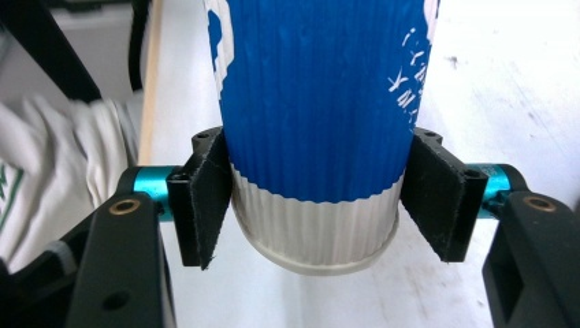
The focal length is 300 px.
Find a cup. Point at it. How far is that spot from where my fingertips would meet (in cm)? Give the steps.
Where the fingertips would meet: pixel (313, 180), depth ≈ 11.2 cm
Cup: pixel (320, 62), depth ≈ 6.4 cm
Ahead = object depth − fingertip depth = 6.4 − 11.2 = -4.8 cm
Right of the fingertips ≈ -0.2 cm
Down from the fingertips ≈ -2.9 cm
Straight-line distance = √(ahead² + right² + down²) = √((-4.8)² + (-0.2)² + (-2.9)²) = 5.6 cm
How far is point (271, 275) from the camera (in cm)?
18.2
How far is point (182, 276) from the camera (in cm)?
18.4
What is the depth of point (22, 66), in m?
1.038
